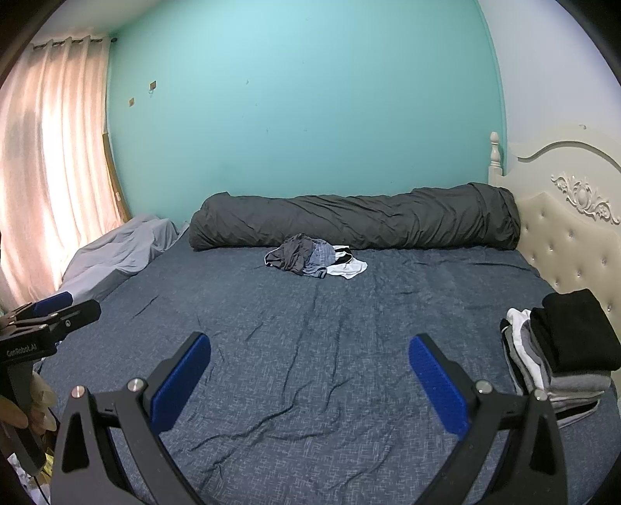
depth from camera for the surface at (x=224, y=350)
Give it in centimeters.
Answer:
Estimated at 61.4 cm.
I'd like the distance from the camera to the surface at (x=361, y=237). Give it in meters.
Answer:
Looks like 1.022 m.
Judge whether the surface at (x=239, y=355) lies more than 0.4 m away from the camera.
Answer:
yes
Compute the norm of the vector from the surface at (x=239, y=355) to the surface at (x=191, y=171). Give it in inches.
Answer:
It's about 49.7 in.
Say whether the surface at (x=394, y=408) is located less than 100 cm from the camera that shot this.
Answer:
yes
